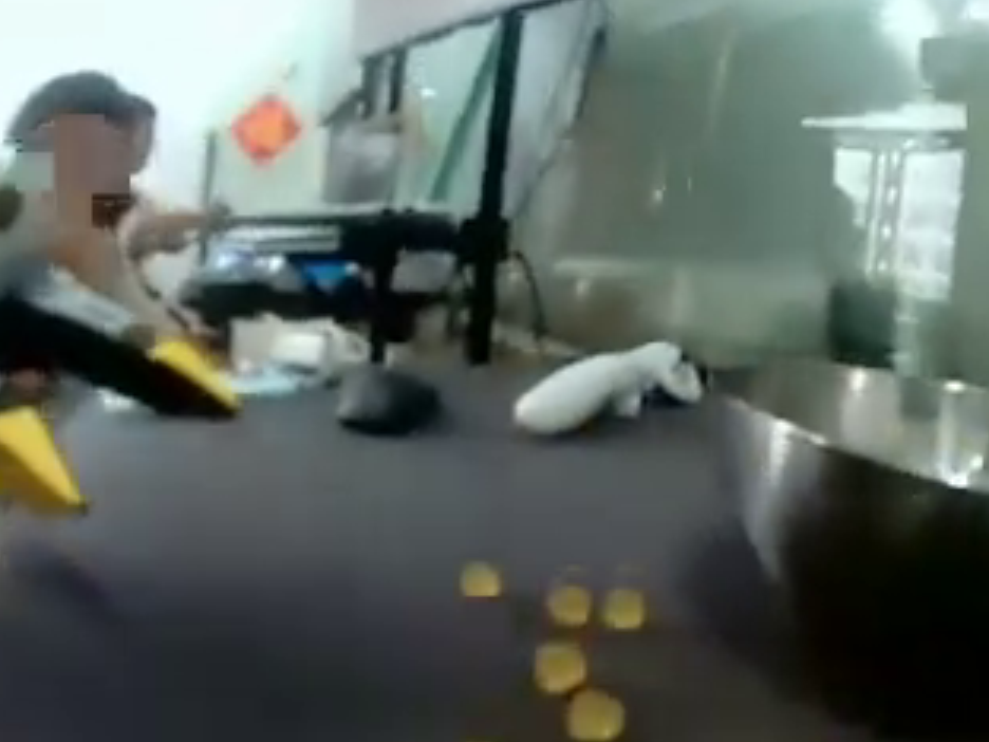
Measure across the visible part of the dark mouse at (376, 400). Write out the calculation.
Actual size ~ 7.1 cm
Opposite edges: (339, 390), (434, 417)
Size in the image = sqrt((434 - 339)**2 + (417 - 390)**2) = 99 px
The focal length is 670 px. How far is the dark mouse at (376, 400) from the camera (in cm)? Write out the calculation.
Distance from the camera = focal length * actual size / size in the image = 670 * 7.1 / 99 = 48.1 cm
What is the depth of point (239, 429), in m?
0.408
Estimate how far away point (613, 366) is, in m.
0.512
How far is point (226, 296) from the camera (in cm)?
149.0
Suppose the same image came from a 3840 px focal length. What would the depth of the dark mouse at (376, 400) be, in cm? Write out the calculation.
Distance from the camera = focal length * actual size / size in the image = 3840 * 7.1 / 99 = 275.4 cm
